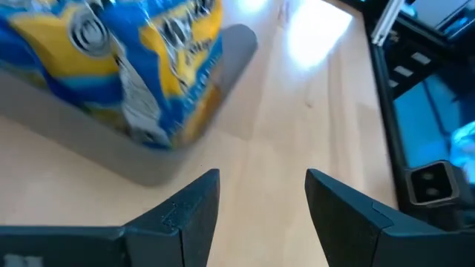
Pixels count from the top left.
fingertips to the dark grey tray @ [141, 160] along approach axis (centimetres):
7.9
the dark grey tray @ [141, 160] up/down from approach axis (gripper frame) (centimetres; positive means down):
3.0
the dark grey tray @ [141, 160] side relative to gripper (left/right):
left
